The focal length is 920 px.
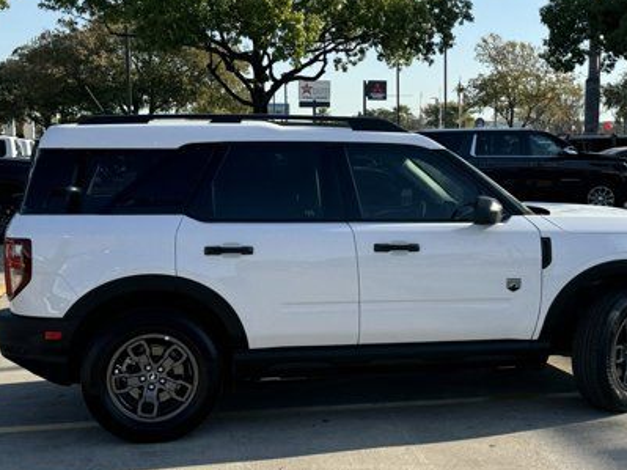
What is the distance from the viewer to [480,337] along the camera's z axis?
5.58m

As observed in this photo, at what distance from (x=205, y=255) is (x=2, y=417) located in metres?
1.89

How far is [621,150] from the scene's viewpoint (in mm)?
27970

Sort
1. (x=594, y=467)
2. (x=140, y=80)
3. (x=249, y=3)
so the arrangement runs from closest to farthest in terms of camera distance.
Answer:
(x=594, y=467) < (x=249, y=3) < (x=140, y=80)

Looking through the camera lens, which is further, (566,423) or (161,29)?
(161,29)

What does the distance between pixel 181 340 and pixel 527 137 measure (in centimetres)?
1365

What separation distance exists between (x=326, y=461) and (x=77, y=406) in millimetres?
2017

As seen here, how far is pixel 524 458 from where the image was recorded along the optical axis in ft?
16.4

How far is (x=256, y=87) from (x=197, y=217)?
24532 millimetres

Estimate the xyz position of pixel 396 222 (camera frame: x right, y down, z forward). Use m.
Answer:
(0.50, -0.07, 5.51)

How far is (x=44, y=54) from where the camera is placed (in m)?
52.4

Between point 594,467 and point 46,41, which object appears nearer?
point 594,467

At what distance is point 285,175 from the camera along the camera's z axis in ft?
18.1

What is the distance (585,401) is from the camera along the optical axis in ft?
19.5

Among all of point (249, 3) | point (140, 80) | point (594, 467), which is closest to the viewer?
point (594, 467)

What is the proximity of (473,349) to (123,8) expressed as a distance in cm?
2605

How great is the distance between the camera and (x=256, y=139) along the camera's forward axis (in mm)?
5531

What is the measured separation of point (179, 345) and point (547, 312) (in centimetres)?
223

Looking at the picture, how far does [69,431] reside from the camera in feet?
18.6

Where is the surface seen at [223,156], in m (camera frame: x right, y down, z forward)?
(-0.53, -0.46, 5.50)

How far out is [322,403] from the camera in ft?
20.4

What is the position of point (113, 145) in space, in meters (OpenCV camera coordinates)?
(-1.15, -0.51, 5.41)

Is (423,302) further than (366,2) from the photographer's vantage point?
No
